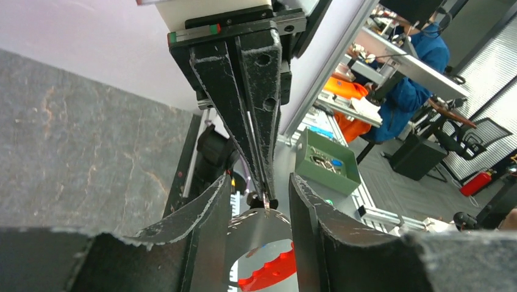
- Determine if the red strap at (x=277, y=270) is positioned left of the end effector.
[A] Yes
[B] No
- B
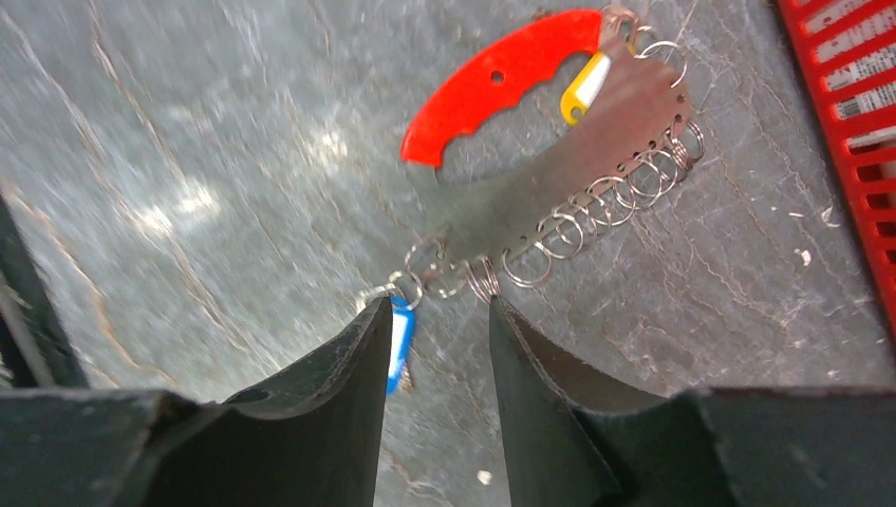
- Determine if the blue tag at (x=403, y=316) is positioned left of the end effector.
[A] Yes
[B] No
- A
